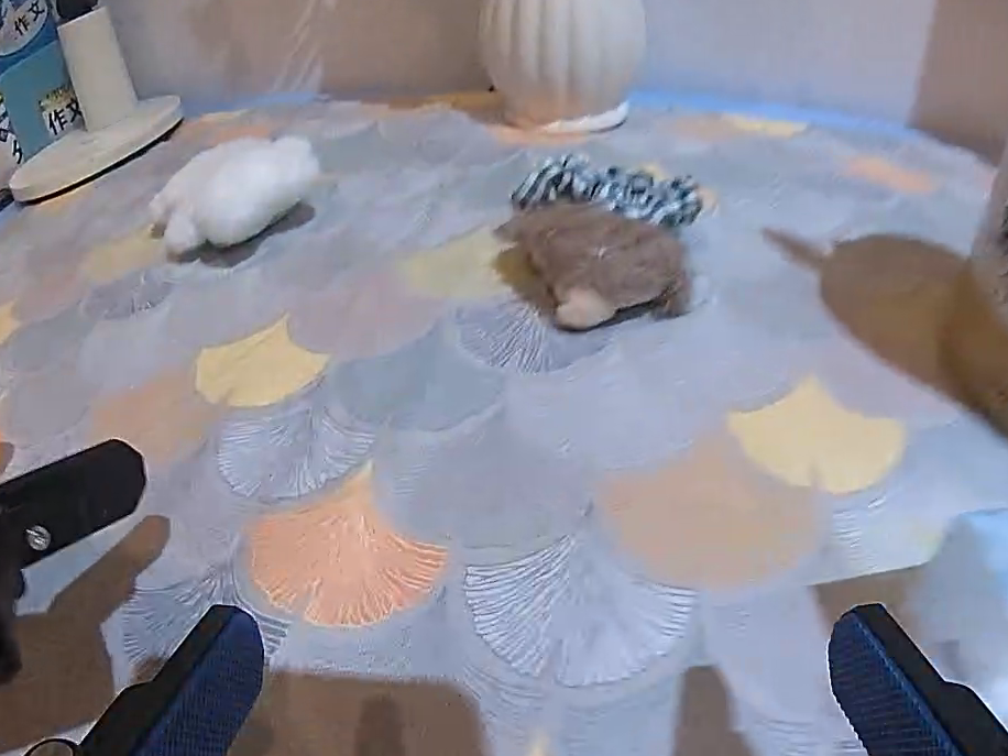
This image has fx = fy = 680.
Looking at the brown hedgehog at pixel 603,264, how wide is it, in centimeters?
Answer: 5.1 centimeters wide.
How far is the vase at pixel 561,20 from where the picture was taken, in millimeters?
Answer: It's roughly 300 millimeters from the lens.
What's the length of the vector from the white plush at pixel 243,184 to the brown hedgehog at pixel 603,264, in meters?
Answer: That's roughly 0.164 meters.
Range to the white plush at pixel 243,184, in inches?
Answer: 10.3 inches from the camera.
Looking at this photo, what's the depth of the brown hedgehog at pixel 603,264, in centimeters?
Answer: 21.6 centimeters.
